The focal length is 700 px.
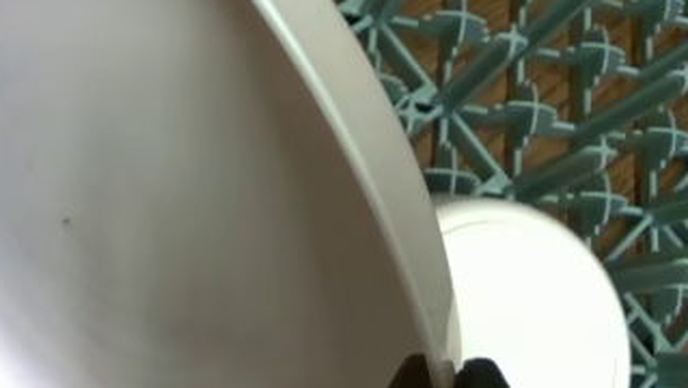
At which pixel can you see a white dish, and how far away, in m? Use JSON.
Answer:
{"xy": [542, 348], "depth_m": 0.223}

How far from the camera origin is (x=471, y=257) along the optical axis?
0.222 meters

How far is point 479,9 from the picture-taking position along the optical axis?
0.338 metres

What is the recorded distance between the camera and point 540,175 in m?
0.313

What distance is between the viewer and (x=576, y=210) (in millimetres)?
316

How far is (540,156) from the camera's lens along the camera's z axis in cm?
32.8

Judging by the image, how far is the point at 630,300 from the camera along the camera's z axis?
0.314 m

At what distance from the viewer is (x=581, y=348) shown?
0.740 ft

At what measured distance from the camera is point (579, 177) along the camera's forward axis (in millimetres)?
310

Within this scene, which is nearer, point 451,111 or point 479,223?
point 479,223

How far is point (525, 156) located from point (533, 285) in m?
0.113

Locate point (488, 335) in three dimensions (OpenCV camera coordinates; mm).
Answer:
(46, 44, 219)

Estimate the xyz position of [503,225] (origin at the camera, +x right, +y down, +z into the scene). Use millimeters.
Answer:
(53, 10, 228)

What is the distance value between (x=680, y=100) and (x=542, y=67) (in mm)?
82

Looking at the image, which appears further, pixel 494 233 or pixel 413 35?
pixel 413 35

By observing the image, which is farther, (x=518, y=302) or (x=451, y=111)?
(x=451, y=111)

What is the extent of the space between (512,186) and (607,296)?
91mm

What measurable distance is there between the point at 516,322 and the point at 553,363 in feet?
0.059
